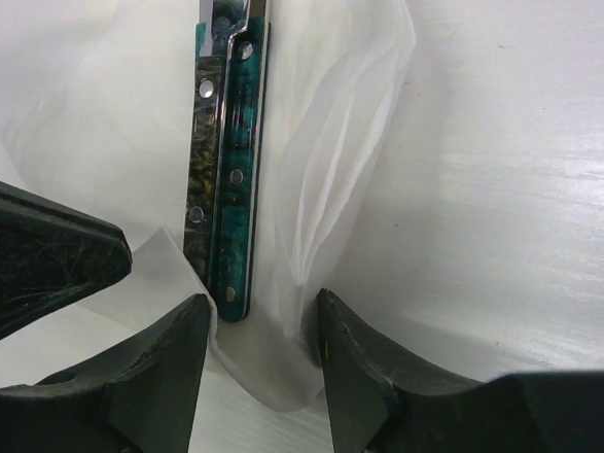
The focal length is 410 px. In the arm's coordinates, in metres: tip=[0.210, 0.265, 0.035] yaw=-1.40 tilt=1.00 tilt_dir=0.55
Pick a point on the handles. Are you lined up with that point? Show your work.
Handles: pixel (228, 175)
Spot straight below the gripper: (278, 299)
Error right in the image ~ -0.012 m
Error up in the image ~ 0.048 m
Image right, in the arm's axes = (cos(yaw), sin(yaw)) = (cos(-1.40), sin(-1.40)) = (0.170, -0.985)
Image up, in the arm's axes = (-sin(yaw), cos(yaw)) = (0.985, 0.170)
Move = error right * image right + error up * image up = -0.012 * (0.170, -0.985) + 0.048 * (0.985, 0.170) = (0.045, 0.020) m
New position = tip + move = (0.210, 0.265) + (0.045, 0.020) = (0.255, 0.285) m
Distance to move = sqrt(0.045**2 + 0.020**2) = 0.049 m
Lined up (within 0.02 m)? 0.049 >= 0.02, so no
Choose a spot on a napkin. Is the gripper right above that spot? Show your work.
Napkin: pixel (348, 154)
Spot straight below the gripper: (278, 299)
Error right in the image ~ 0.030 m
Error up in the image ~ 0.053 m
Image right, in the arm's axes = (cos(yaw), sin(yaw)) = (cos(-1.40), sin(-1.40)) = (0.170, -0.985)
Image up, in the arm's axes = (-sin(yaw), cos(yaw)) = (0.985, 0.170)
Move = error right * image right + error up * image up = 0.030 * (0.170, -0.985) + 0.053 * (0.985, 0.170) = (0.057, -0.021) m
New position = tip + move = (0.210, 0.265) + (0.057, -0.021) = (0.267, 0.244) m
Distance to move = sqrt(0.057**2 + (-0.021)**2) = 0.061 m
Lined up (within 0.02 m)? 0.061 >= 0.02, so no
